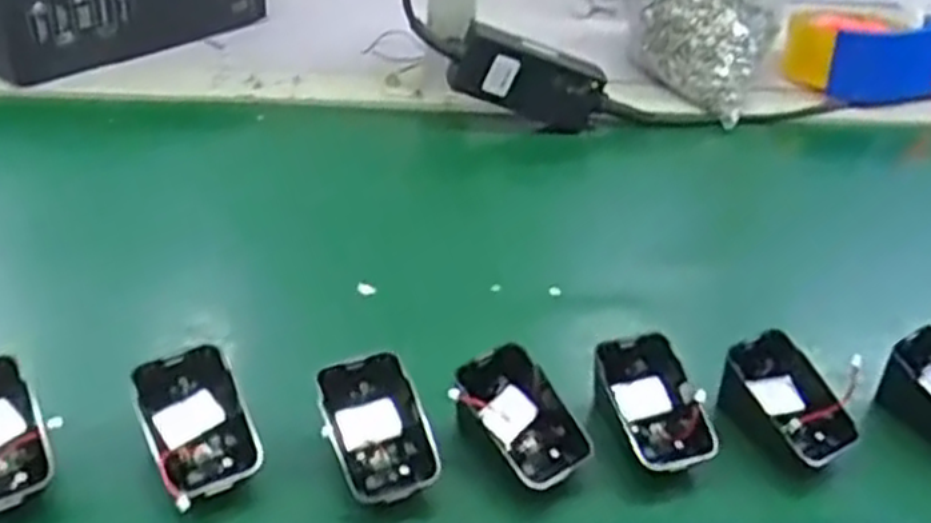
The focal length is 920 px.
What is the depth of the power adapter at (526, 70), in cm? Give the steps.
Edges: (462, 51), (600, 108)
Physical size ≈ 11.4 cm
Apparent size = √((600 - 462)² + (108 - 51)²) = 149 px
Distance from the camera = focal length · physical size / apparent size = 920 · 11.4 / 149 = 70.4 cm
